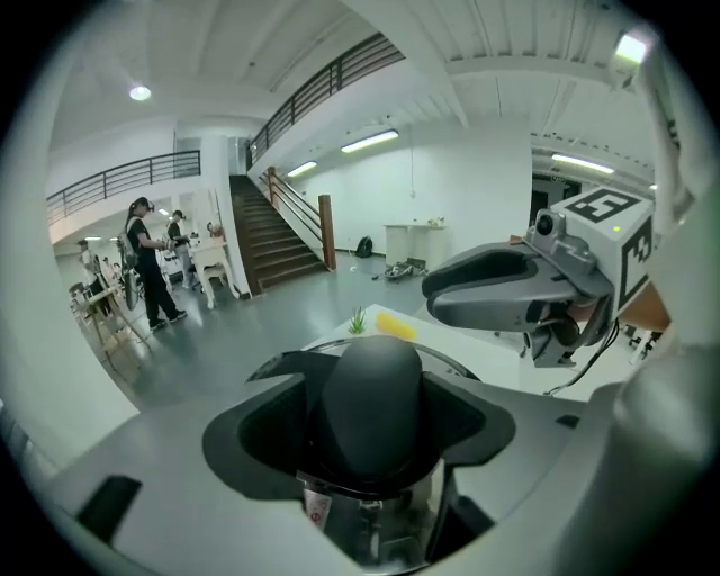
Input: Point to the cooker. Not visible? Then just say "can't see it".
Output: can't see it
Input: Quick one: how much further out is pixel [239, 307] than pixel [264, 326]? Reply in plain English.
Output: 1.1 feet farther.
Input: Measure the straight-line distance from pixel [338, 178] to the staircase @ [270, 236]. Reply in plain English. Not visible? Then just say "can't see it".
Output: Best guess: 7.4 feet.
